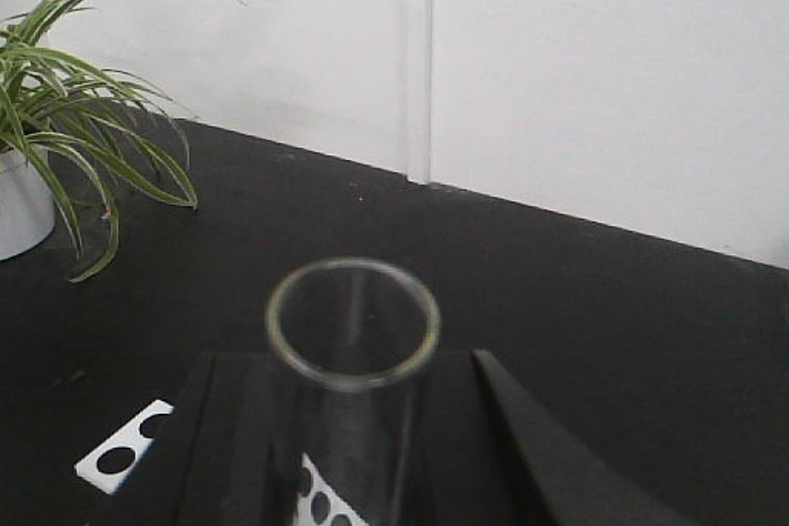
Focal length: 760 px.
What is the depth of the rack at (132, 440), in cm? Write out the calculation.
Real size: about 6.8 cm
Endpoints: (89, 483), (168, 405)
Size in pixels = sqrt((168 - 89)^2 + (483 - 405)^2) = 111 px
Distance from the camera = focal length * real size / size in pixels = 760 * 6.8 / 111 = 46.6 cm
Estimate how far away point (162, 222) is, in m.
0.907
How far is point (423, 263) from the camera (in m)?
0.803
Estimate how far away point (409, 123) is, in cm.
94.3
